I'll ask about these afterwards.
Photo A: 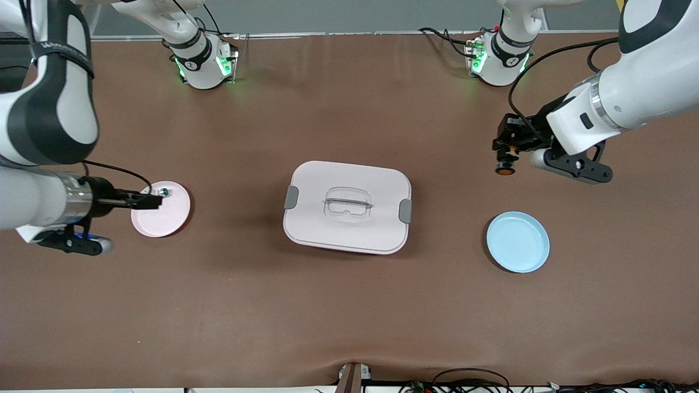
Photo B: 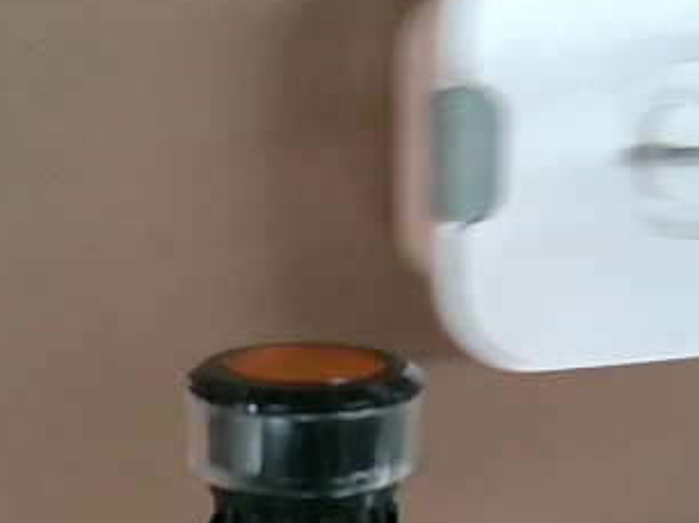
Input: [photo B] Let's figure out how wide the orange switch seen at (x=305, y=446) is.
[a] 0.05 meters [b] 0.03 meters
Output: [b]
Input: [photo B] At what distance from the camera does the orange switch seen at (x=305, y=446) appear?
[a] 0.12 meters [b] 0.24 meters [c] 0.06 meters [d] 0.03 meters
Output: [a]
